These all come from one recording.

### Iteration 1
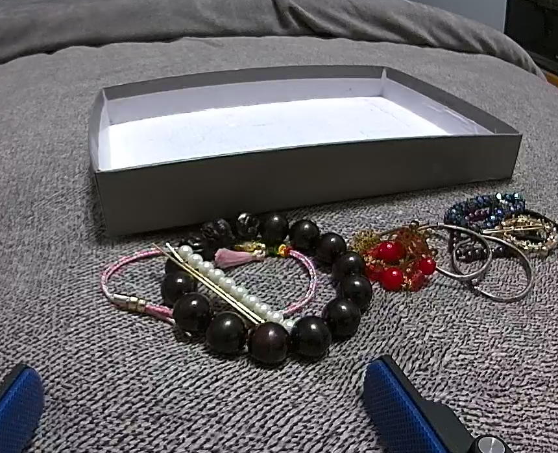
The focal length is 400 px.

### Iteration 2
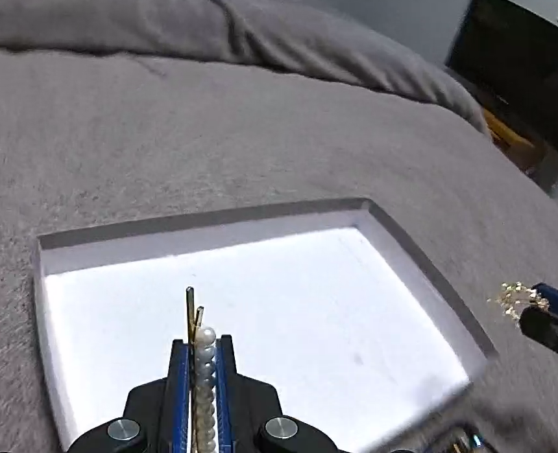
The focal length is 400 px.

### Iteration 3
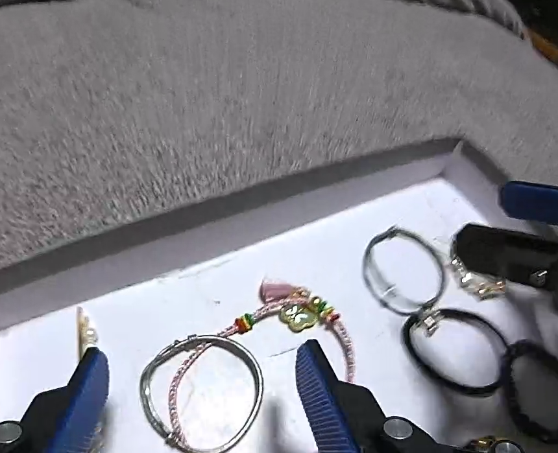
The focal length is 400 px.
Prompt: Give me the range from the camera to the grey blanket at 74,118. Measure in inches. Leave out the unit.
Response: 9.3

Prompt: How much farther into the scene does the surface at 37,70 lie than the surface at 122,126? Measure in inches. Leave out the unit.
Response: 1.4

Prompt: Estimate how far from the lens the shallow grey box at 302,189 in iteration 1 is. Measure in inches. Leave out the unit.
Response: 8.1

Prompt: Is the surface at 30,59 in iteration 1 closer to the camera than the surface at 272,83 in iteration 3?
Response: No.

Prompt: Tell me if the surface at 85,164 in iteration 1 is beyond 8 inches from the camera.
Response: Yes.

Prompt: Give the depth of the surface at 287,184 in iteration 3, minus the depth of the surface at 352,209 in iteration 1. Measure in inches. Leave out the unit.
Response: -1.6

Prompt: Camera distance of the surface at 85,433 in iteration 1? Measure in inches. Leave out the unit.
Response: 3.6

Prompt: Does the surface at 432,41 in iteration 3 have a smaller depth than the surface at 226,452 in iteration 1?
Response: No.

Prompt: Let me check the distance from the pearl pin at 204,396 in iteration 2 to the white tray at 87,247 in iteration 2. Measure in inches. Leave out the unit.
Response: 7.0

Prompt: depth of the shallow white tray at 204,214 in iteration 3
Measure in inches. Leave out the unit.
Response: 6.4

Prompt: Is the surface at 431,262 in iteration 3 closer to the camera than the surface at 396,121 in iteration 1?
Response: Yes.

